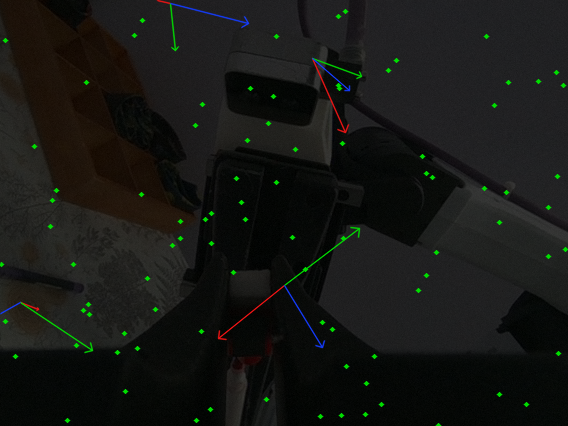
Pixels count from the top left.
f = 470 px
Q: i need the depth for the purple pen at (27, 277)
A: 367 millimeters
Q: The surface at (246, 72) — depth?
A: 191 millimeters
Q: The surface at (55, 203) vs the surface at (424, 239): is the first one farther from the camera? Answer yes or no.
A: Yes
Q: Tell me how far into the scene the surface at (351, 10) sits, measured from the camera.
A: 228 millimeters
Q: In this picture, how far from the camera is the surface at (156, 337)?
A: 83 millimeters
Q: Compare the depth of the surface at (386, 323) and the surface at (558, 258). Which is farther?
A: The surface at (386, 323)
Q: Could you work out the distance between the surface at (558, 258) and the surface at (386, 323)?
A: 455 millimeters
